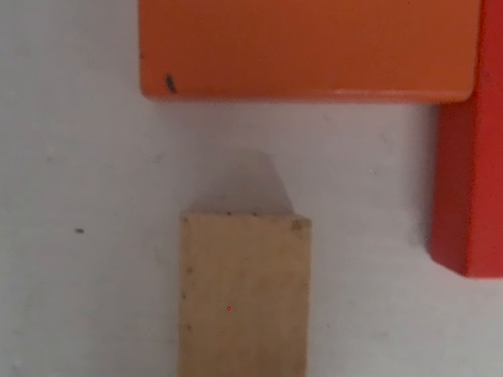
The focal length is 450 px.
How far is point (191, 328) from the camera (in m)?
0.084
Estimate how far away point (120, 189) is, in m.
0.095
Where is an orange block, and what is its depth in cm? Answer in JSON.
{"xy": [288, 5], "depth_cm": 7.8}
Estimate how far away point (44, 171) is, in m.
0.094
